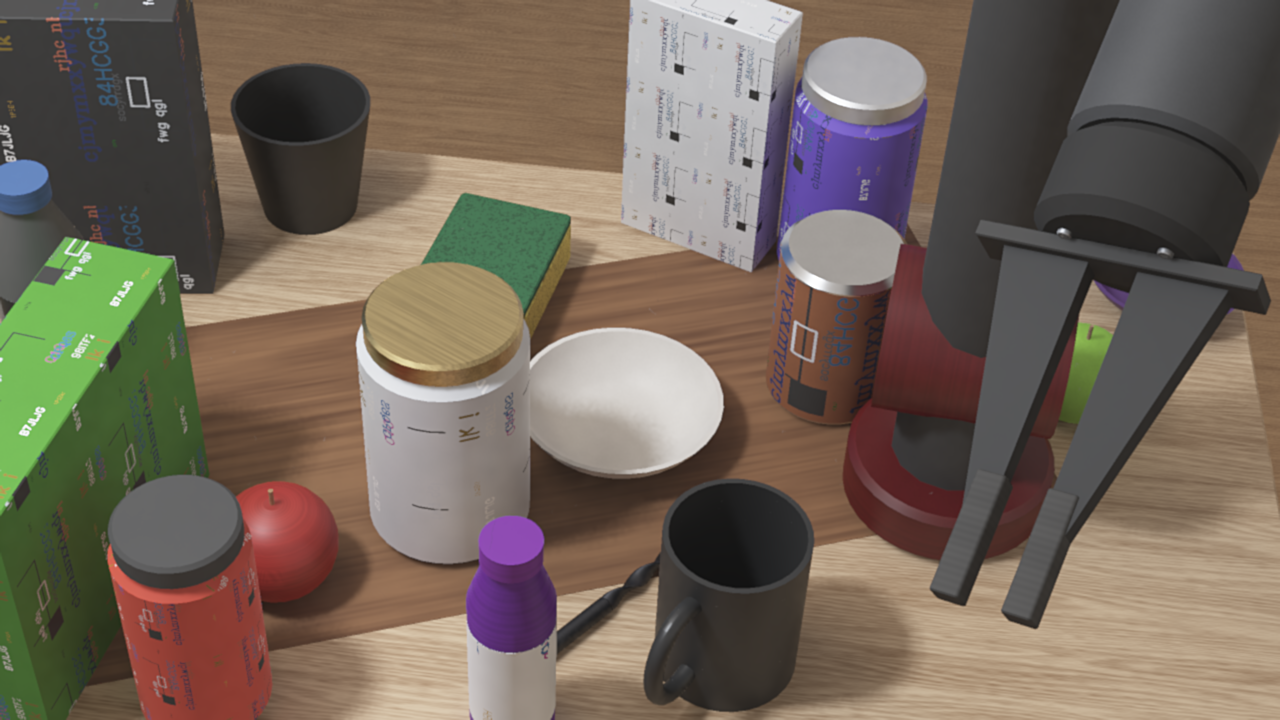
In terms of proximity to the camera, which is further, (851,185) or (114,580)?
(851,185)

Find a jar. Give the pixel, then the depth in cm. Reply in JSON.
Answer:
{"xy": [190, 601], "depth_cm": 89.4}

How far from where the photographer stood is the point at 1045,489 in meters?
1.079

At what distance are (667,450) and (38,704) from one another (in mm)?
375

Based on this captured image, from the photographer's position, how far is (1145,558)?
1089 millimetres

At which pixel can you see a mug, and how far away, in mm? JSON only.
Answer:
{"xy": [722, 624], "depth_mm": 953}

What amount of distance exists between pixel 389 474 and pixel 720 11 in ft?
1.131

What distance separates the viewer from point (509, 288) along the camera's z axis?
39.61 inches

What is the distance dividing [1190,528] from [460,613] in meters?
0.416

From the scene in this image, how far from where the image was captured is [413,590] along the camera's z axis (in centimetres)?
105.0

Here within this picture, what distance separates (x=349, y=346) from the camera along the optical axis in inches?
46.72

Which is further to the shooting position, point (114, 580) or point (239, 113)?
point (239, 113)

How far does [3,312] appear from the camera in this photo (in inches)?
42.13

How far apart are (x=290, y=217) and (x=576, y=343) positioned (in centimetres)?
22.2

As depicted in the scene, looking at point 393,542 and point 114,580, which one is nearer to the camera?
point 114,580

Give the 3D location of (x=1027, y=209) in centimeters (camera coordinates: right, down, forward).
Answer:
(18.2, -7.1, 91.2)

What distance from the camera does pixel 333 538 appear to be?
3.363ft

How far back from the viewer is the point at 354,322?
120.2 centimetres

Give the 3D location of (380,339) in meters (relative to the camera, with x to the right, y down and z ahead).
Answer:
(-0.130, -0.010, 0.974)
